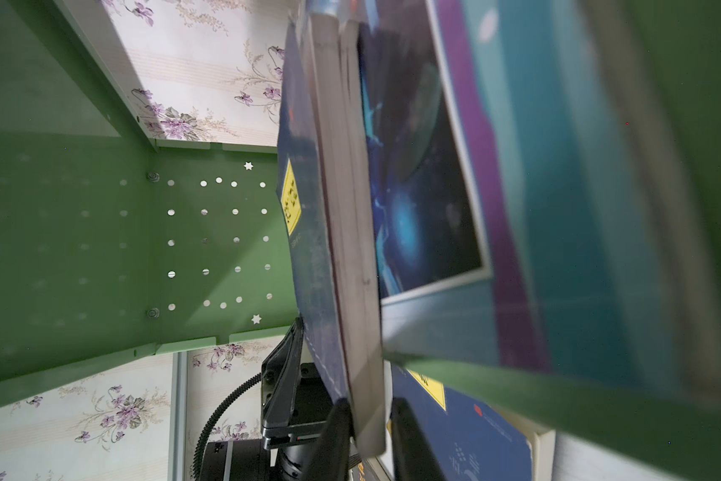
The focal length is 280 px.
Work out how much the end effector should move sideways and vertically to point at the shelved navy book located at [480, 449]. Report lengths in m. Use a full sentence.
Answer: In the plane at right angles to the fingers, the tool must move to align with the shelved navy book located at [480, 449] by 0.082 m to the right and 0.121 m down.
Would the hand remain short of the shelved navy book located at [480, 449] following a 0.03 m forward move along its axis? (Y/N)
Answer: Y
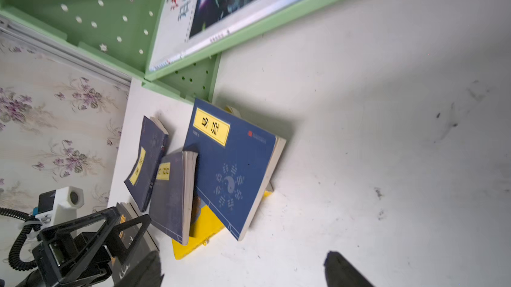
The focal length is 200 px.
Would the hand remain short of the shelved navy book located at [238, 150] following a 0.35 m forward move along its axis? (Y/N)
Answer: N
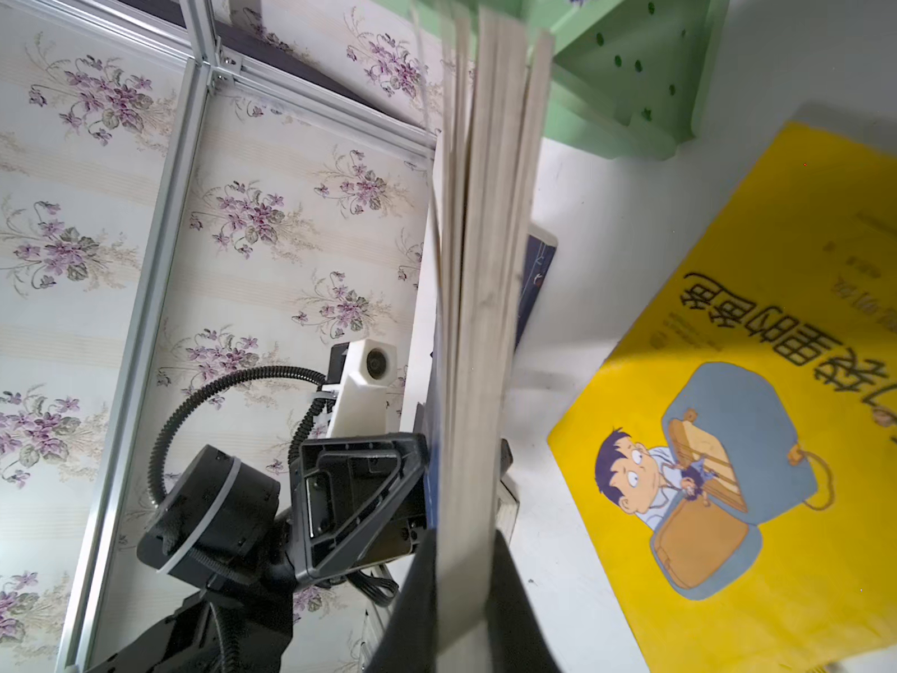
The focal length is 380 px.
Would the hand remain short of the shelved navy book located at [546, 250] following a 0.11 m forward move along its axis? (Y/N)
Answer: Y
